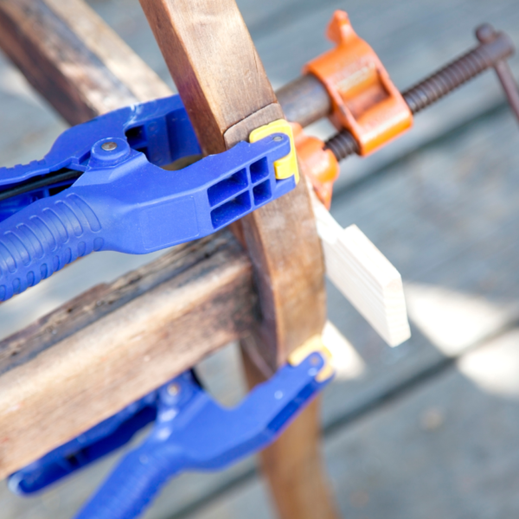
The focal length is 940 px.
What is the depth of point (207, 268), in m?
0.546
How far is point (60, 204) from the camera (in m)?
0.469
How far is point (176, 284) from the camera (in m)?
0.537
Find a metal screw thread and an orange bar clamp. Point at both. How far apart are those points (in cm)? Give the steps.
Metal screw thread: at (438, 83), depth ≈ 59.3 cm
Orange bar clamp: at (351, 104), depth ≈ 57.1 cm
Offset in the image plane ≈ 6.0 cm
Depth offset = 59.3 − 57.1 = 2.2 cm
Straight-line distance = √(offset in the image plane² + depth offset²) = √(6.0² + 2.2²) = 6.4 cm
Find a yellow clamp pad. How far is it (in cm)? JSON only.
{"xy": [289, 159], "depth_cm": 49.0}
